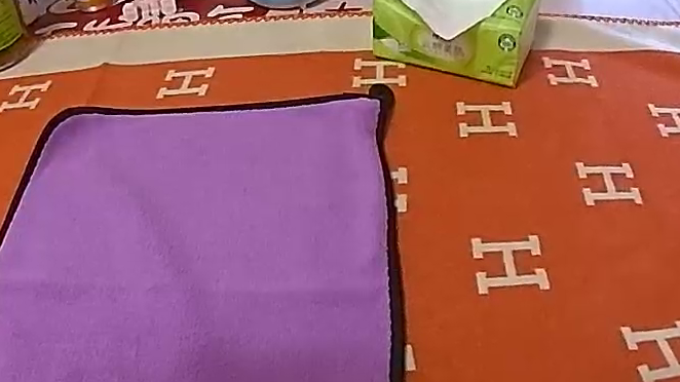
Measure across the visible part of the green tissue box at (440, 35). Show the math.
Physical size ≈ 13.9 cm
Opposite edges: (373, 35), (532, 35)
Size in the image = 532 − 373 = 159 px
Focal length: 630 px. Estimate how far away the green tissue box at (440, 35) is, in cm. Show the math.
Distance = focal length × physical size ÷ size in the image = 630 × 13.9 ÷ 159 = 55.1 cm
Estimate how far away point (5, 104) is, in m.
0.512
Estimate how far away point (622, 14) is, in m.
0.648
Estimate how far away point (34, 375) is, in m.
0.322
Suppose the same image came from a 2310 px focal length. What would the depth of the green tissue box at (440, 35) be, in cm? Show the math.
Distance = focal length × physical size ÷ size in the image = 2310 × 13.9 ÷ 159 = 201.9 cm
